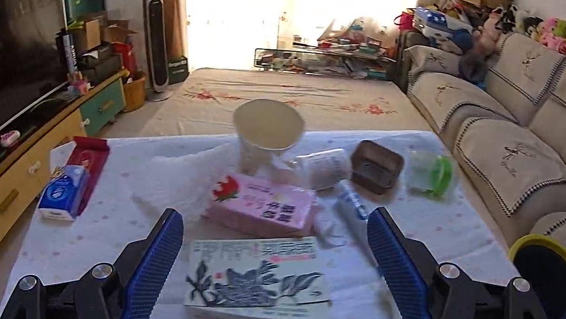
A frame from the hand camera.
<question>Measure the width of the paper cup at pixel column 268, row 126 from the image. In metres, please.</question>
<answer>roughly 0.077 metres</answer>
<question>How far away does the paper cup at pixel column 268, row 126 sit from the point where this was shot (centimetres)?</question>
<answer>roughly 32.5 centimetres</answer>
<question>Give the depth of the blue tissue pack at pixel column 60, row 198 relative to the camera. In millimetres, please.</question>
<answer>roughly 275 millimetres</answer>
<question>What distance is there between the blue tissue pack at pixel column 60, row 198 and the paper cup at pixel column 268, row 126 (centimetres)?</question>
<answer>roughly 27.8 centimetres</answer>
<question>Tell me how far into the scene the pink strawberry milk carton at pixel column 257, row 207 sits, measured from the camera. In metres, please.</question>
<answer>roughly 0.279 metres</answer>
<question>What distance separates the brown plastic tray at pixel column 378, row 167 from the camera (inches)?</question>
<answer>roughly 14.9 inches</answer>
